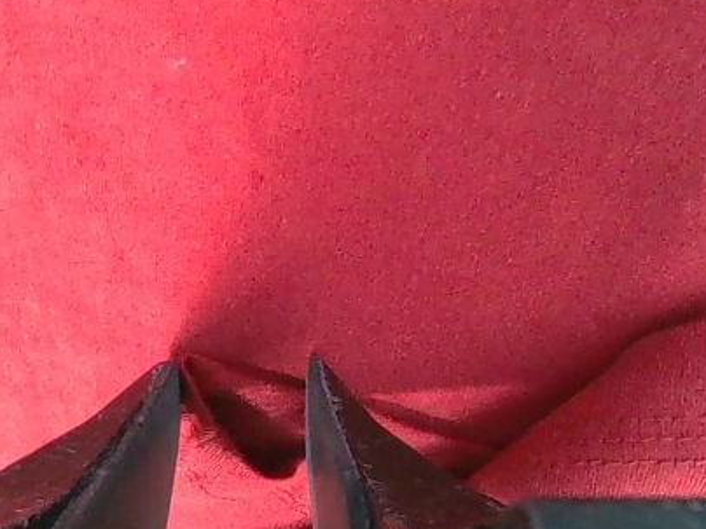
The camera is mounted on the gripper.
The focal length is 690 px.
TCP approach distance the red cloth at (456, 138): 0.01 m
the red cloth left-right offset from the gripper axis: 0.04 m to the right
